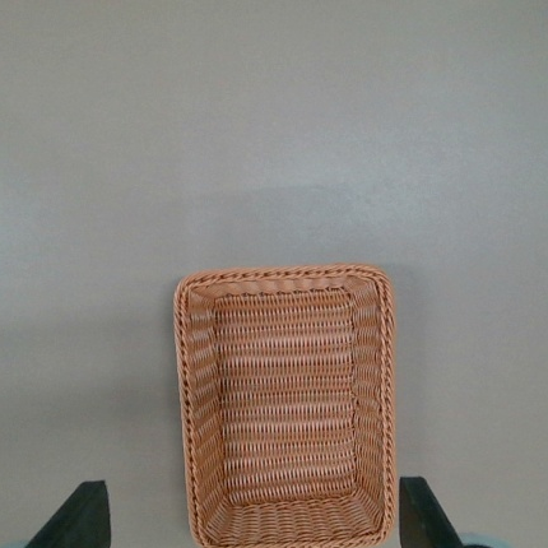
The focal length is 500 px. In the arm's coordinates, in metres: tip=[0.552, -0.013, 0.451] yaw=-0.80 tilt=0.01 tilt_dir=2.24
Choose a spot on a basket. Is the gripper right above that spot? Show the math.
Basket: at (286, 349)
Where the gripper would land: (278, 315)
Gap right in the image ≈ 0.009 m
Gap up in the image ≈ -0.044 m
Image right, in the arm's axes = (cos(yaw), sin(yaw)) = (cos(-0.80), sin(-0.80)) = (0.697, -0.717)
Image up, in the arm's axes = (-sin(yaw), cos(yaw)) = (0.717, 0.697)
Move = gap right · image right + gap up · image up = 0.009 · (0.697, -0.717) + (-0.044) · (0.717, 0.697) = (-0.025, -0.037) m
Target = tip + move = (0.552, -0.013) + (-0.025, -0.037) = (0.527, -0.050) m
Distance to move = √((-0.025)² + (-0.037)²) = 0.045 m
Lined up (within 0.02 m)? 0.045 ≥ 0.02, so no
